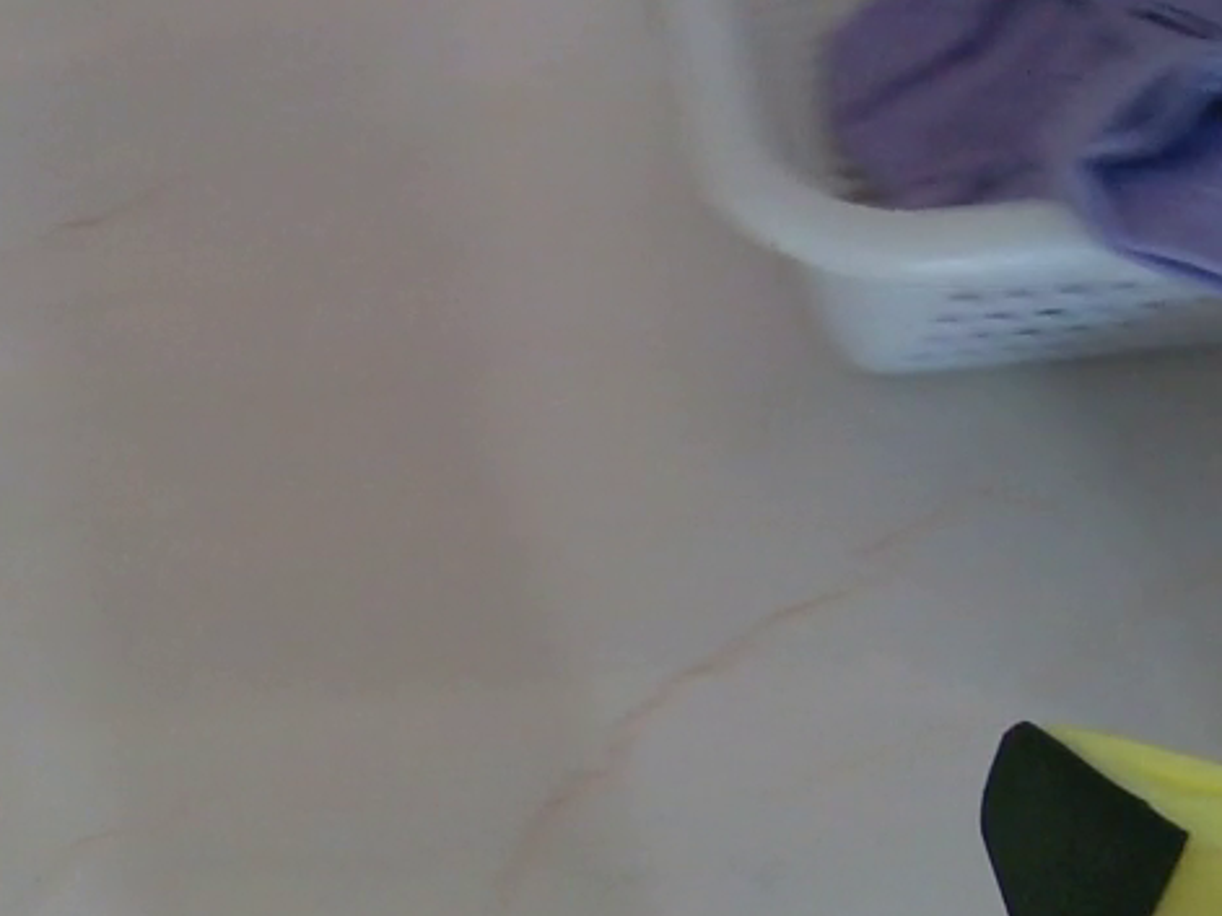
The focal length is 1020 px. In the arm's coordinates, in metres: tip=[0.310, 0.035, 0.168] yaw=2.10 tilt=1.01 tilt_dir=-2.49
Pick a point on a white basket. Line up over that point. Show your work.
White basket: at (792, 206)
Spot straight below the gripper: (615, 914)
Gap right in the image ≈ 0.044 m
Gap up in the image ≈ 0.103 m
Image right, in the arm's axes = (cos(yaw), sin(yaw)) = (cos(2.10), sin(2.10)) = (-0.505, 0.863)
Image up, in the arm's axes = (-sin(yaw), cos(yaw)) = (-0.863, -0.505)
Move = gap right * image right + gap up * image up = 0.044 * (-0.505, 0.863) + 0.103 * (-0.863, -0.505) = (-0.111, -0.014) m
New position = tip + move = (0.310, 0.035) + (-0.111, -0.014) = (0.199, 0.021) m
Length of the move = sqrt((-0.111)^2 + (-0.014)^2) = 0.112 m
Lined up before moving (within 0.02 m)? 0.112 >= 0.02, so no
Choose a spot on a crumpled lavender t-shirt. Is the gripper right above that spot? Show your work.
Crumpled lavender t-shirt: at (1052, 24)
Spot straight below the gripper: (615, 914)
Gap right in the image ≈ 0.134 m
Gap up in the image ≈ 0.215 m
Image right, in the arm's axes = (cos(yaw), sin(yaw)) = (cos(2.10), sin(2.10)) = (-0.505, 0.863)
Image up, in the arm's axes = (-sin(yaw), cos(yaw)) = (-0.863, -0.505)
Move = gap right * image right + gap up * image up = 0.134 * (-0.505, 0.863) + 0.215 * (-0.863, -0.505) = (-0.253, 0.007) m
New position = tip + move = (0.310, 0.035) + (-0.253, 0.007) = (0.057, 0.042) m
Length of the move = sqrt((-0.253)^2 + 0.007^2) = 0.253 m
Lined up (within 0.02 m)? 0.253 >= 0.02, so no
